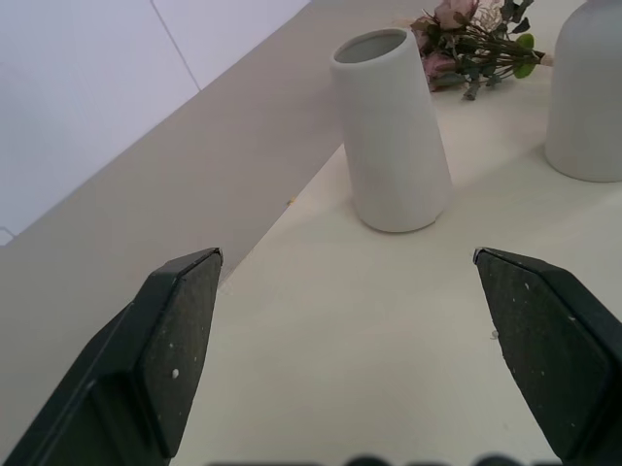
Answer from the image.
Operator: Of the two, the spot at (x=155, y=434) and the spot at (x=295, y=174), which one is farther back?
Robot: spot at (x=295, y=174)
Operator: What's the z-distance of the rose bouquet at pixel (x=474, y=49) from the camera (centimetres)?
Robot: 41.6
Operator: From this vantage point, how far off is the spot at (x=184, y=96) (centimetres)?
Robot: 70.1
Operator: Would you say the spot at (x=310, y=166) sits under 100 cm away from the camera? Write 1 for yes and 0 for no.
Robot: 1
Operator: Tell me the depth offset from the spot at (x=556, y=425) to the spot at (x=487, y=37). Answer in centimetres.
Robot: 33.6
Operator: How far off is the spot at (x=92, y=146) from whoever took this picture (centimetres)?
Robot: 59.3
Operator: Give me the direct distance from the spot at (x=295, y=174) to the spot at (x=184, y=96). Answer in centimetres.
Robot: 40.5
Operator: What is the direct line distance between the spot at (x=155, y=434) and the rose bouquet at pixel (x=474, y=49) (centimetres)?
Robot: 47.1
